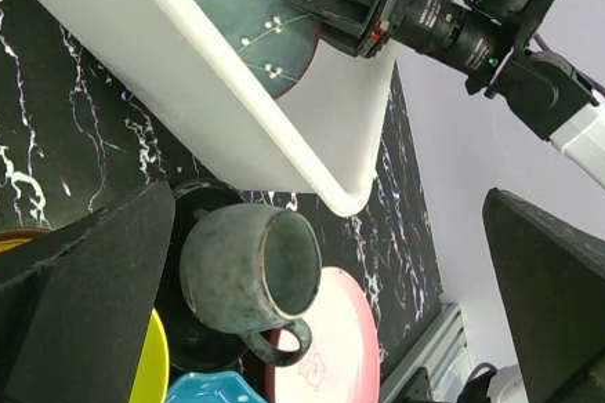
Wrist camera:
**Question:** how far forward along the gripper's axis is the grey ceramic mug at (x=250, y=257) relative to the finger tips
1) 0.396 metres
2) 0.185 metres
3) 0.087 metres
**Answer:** 3)

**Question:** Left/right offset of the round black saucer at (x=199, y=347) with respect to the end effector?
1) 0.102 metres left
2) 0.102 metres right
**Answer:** 1)

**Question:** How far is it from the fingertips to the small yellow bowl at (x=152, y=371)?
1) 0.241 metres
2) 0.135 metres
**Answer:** 1)

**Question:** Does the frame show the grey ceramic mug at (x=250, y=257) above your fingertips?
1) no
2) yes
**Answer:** 1)

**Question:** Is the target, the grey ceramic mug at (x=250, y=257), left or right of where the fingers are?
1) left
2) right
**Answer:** 1)

